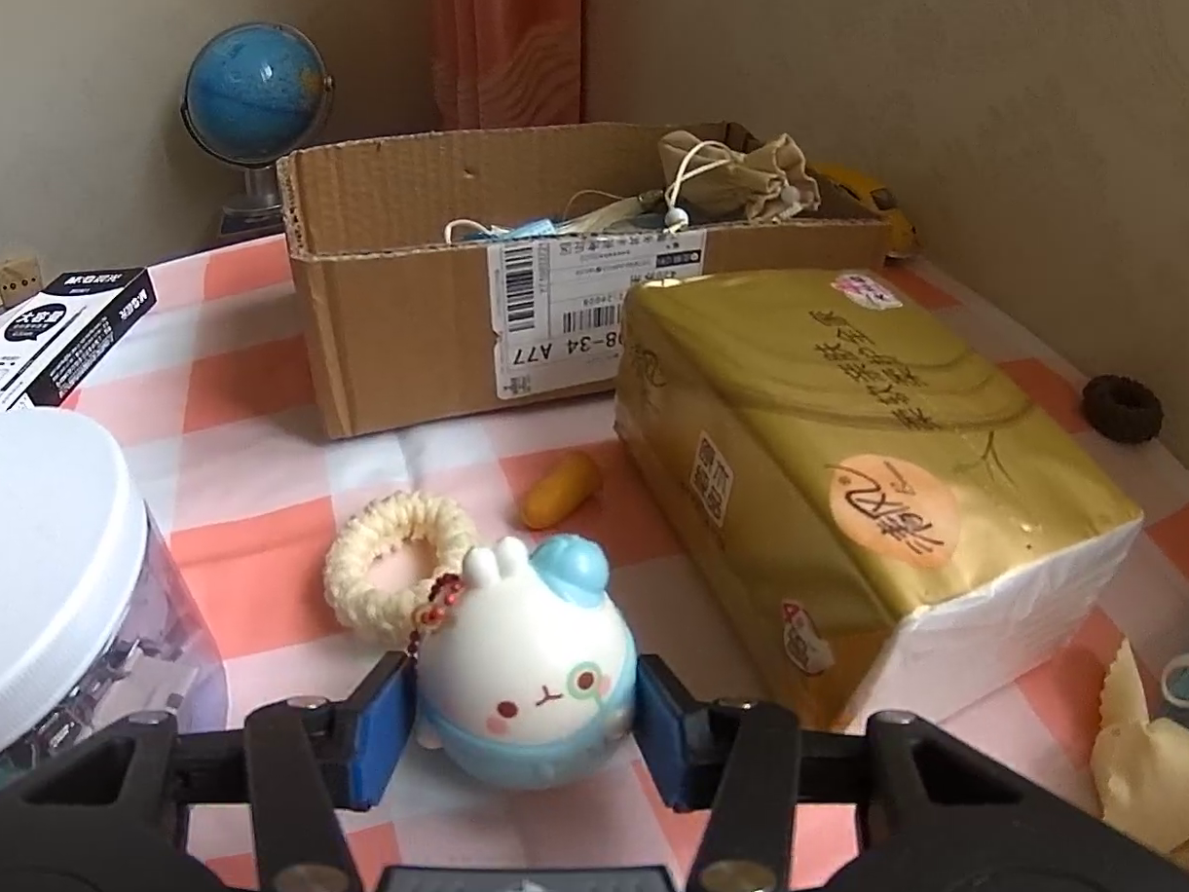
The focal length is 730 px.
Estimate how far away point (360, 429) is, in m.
0.241
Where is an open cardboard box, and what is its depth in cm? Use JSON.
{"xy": [417, 331], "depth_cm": 22.0}
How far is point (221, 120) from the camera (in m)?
0.826
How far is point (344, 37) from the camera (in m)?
0.963
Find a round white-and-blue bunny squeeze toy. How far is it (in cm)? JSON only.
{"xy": [534, 672], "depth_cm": 12.0}
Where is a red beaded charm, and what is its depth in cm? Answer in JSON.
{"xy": [436, 609], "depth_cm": 13.0}
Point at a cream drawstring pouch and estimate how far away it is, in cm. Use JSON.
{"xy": [728, 175], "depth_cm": 26.9}
